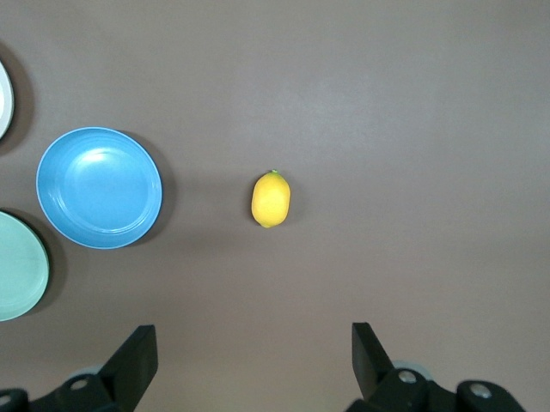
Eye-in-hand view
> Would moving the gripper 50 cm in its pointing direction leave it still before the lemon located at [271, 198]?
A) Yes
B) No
B)
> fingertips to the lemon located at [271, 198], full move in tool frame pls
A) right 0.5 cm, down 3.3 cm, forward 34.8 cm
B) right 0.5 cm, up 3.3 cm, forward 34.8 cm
B)
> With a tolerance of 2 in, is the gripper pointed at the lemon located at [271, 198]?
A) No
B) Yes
B)
